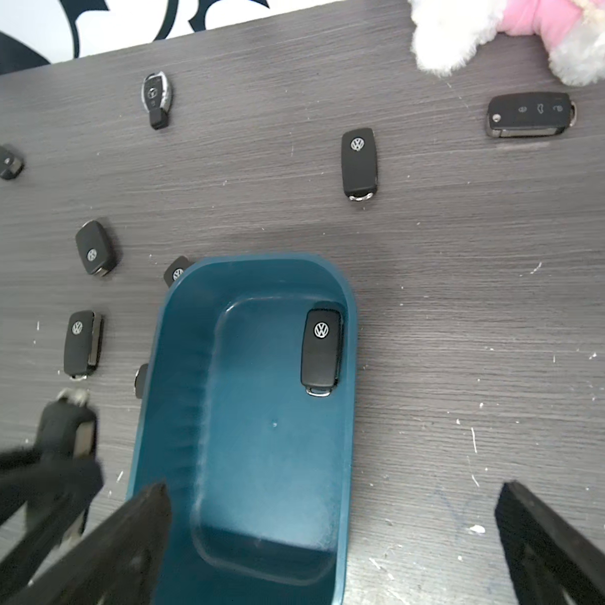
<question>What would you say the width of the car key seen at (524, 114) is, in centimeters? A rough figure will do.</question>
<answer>4 centimeters</answer>
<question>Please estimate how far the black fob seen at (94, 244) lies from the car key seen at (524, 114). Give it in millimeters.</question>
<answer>468 millimeters</answer>
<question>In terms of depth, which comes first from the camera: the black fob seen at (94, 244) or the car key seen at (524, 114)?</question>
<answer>the car key</answer>
